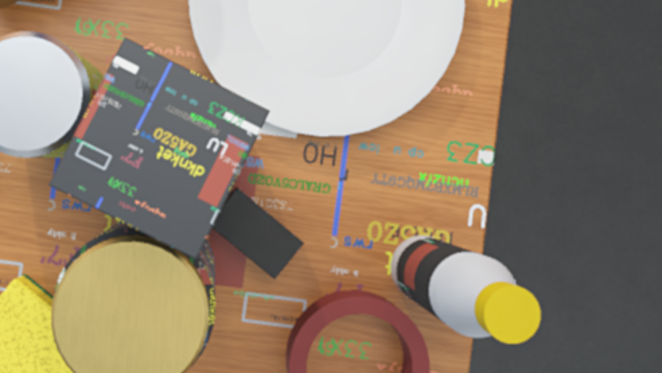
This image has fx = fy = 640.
The depth of the box at (159, 147) is 0.277 meters.
The z-distance from the camera to the spot at (166, 321) is 0.332 meters.
In this image, the spot at (429, 274) is behind the spot at (123, 241) by roughly 0.095 meters.
The camera is separated from the spot at (156, 361) by 0.332 meters.
The range from the camera to the spot at (268, 80) is 0.470 meters.
The distance from the camera to the spot at (233, 330) is 0.483 meters.
From the viewpoint of this photo, the spot at (193, 317) is 0.334 meters away.
